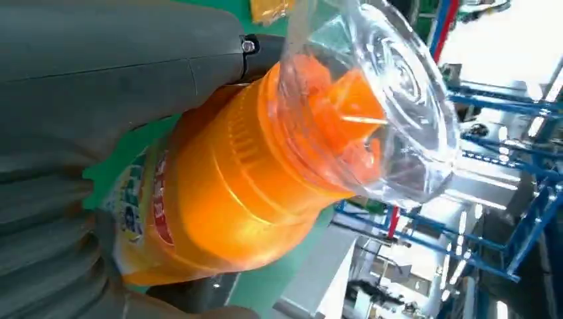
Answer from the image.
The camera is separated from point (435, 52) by 223 cm.
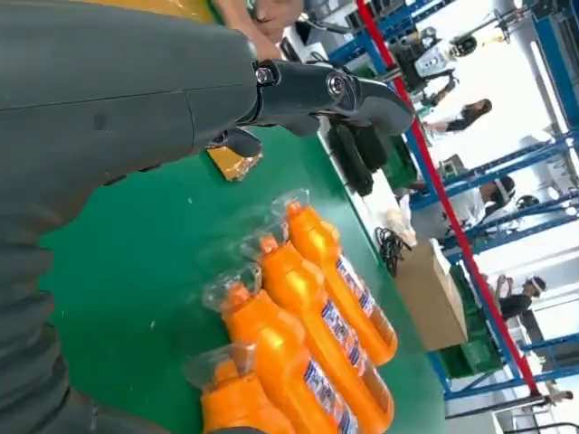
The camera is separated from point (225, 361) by 34 cm.
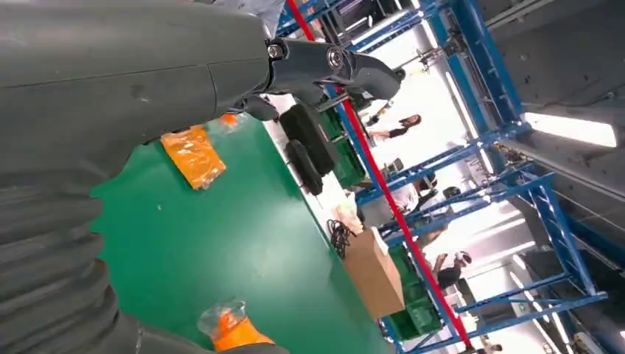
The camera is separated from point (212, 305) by 43 cm.
